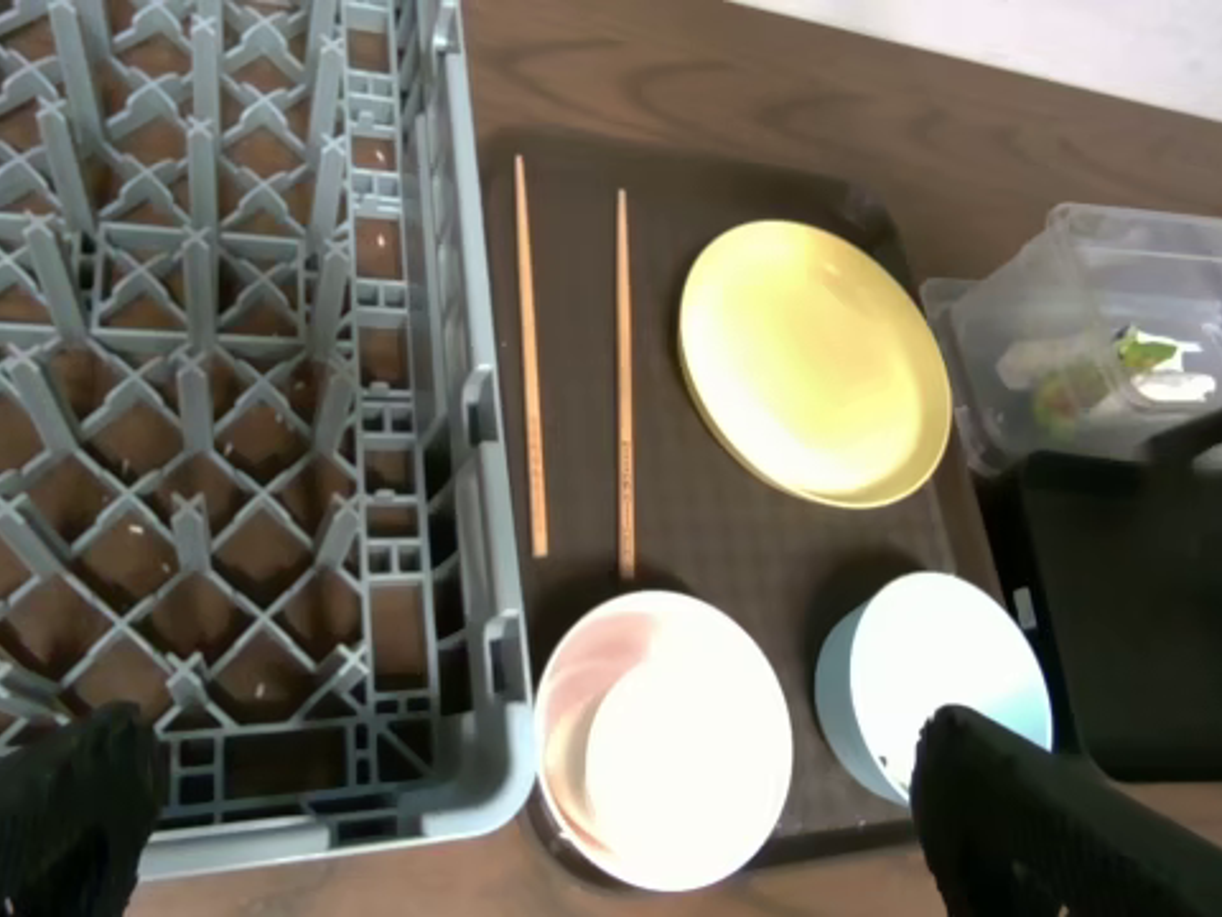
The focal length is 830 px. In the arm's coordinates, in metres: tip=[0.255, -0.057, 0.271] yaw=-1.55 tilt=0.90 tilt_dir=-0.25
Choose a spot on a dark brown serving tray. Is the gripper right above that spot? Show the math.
Dark brown serving tray: pixel (782, 559)
Spot straight below the gripper: (304, 789)
Gap right in the image ≈ 0.242 m
Gap up in the image ≈ 0.119 m
Image right, in the arm's axes = (cos(yaw), sin(yaw)) = (cos(-1.55), sin(-1.55)) = (0.021, -1.000)
Image up, in the arm's axes = (-sin(yaw), cos(yaw)) = (1.000, 0.021)
Move = gap right · image right + gap up · image up = 0.242 · (0.021, -1.000) + 0.119 · (1.000, 0.021) = (0.124, -0.240) m
Target = tip + move = (0.255, -0.057) + (0.124, -0.240) = (0.379, -0.297) m
Length of the move = √(0.124² + (-0.240)²) = 0.270 m
Lined up (within 0.02 m)? 0.270 ≥ 0.02, so no
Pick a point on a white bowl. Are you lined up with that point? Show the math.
White bowl: pixel (922, 650)
Spot straight below the gripper: (304, 789)
Gap right in the image ≈ 0.316 m
Gap up in the image ≈ 0.072 m
Image right, in the arm's axes = (cos(yaw), sin(yaw)) = (cos(-1.55), sin(-1.55)) = (0.021, -1.000)
Image up, in the arm's axes = (-sin(yaw), cos(yaw)) = (1.000, 0.021)
Move = gap right · image right + gap up · image up = 0.316 · (0.021, -1.000) + 0.072 · (1.000, 0.021) = (0.079, -0.314) m
Target = tip + move = (0.255, -0.057) + (0.079, -0.314) = (0.334, -0.371) m
Length of the move = √(0.079² + (-0.314)²) = 0.324 m
Lined up (within 0.02 m)? 0.324 ≥ 0.02, so no
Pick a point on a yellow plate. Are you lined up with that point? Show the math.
Yellow plate: pixel (815, 378)
Spot straight below the gripper: (304, 789)
Gap right in the image ≈ 0.276 m
Gap up in the image ≈ 0.233 m
Image right, in the arm's axes = (cos(yaw), sin(yaw)) = (cos(-1.55), sin(-1.55)) = (0.021, -1.000)
Image up, in the arm's axes = (-sin(yaw), cos(yaw)) = (1.000, 0.021)
Move = gap right · image right + gap up · image up = 0.276 · (0.021, -1.000) + 0.233 · (1.000, 0.021) = (0.239, -0.271) m
Target = tip + move = (0.255, -0.057) + (0.239, -0.271) = (0.494, -0.328) m
Length of the move = √(0.239² + (-0.271)²) = 0.361 m
Lined up (within 0.02 m)? 0.361 ≥ 0.02, so no
